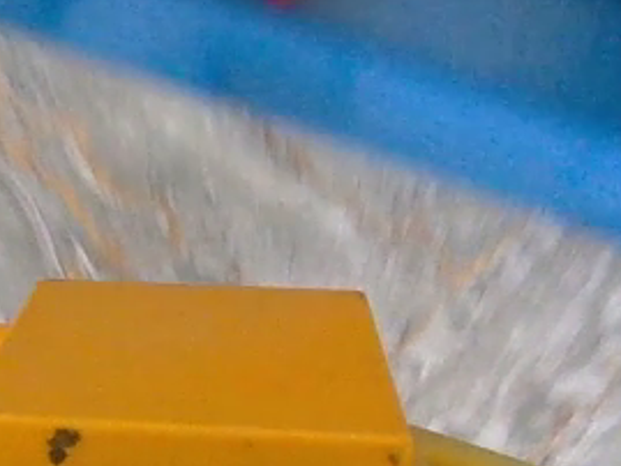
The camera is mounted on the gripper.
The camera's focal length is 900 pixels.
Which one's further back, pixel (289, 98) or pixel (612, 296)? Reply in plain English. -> I think pixel (612, 296).
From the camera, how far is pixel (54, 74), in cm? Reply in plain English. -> It's 18.6 centimeters away.
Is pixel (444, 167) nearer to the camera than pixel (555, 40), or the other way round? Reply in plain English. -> Pretty sure it's pixel (444, 167).
